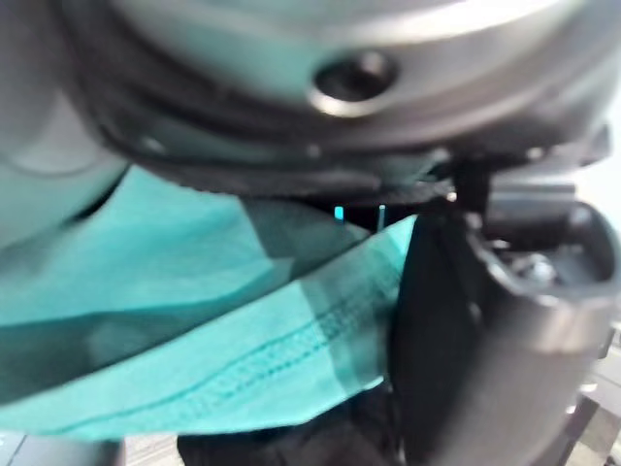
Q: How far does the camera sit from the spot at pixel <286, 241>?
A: I'd estimate 8.7 cm.
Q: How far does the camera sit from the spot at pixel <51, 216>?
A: I'd estimate 8.0 cm.
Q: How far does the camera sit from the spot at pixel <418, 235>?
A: I'd estimate 6.0 cm.
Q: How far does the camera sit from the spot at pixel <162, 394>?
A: I'd estimate 7.1 cm.
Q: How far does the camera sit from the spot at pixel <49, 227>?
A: I'd estimate 8.1 cm.
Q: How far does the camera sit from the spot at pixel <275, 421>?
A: I'd estimate 7.8 cm.
